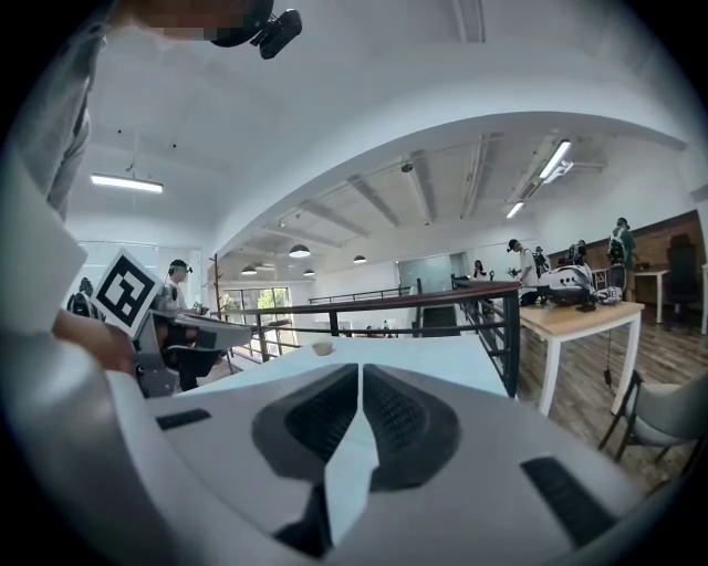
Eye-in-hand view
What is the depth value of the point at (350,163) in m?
1.25
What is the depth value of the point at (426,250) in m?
5.61
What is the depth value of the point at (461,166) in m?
3.00
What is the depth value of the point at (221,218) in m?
2.66
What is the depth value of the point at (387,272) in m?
5.94
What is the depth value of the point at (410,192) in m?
4.39
